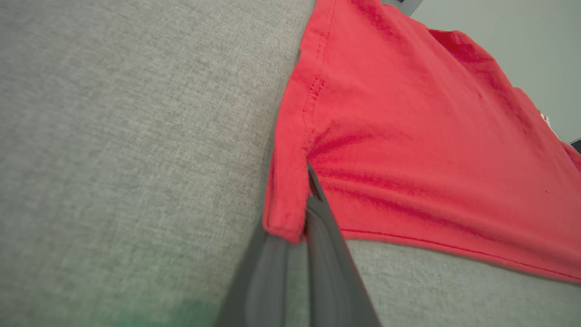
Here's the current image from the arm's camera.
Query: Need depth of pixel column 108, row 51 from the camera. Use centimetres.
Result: 9.1
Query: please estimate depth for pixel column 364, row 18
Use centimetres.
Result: 19.0
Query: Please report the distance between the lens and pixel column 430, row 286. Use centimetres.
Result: 9.9
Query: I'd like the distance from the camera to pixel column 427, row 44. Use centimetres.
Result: 20.8
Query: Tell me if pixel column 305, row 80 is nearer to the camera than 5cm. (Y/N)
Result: N
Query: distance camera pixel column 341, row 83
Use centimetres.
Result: 13.2
